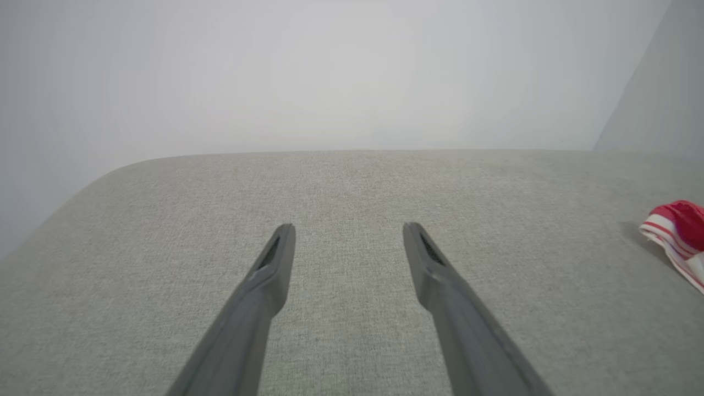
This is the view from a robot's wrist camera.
[INFO] distance to the surface at (609, 214) minus distance to the surface at (133, 318): 9 centimeters.
[INFO] distance to the surface at (196, 147) minus distance to the surface at (559, 313): 37 centimeters.
[INFO] distance to the surface at (147, 197) minus distance to the surface at (256, 294): 25 centimeters.
[INFO] camera range to the pale wall at (330, 71): 52 centimeters.
[INFO] lens-to-surface at (483, 64) distance: 54 centimeters.
[INFO] the pale wall at (330, 71)–the surface at (559, 313) distance: 49 centimeters.
[INFO] the surface at (483, 64) distance from the surface at (609, 214): 38 centimeters.
[INFO] dist the surface at (147, 197) to the surface at (133, 318): 18 centimeters.
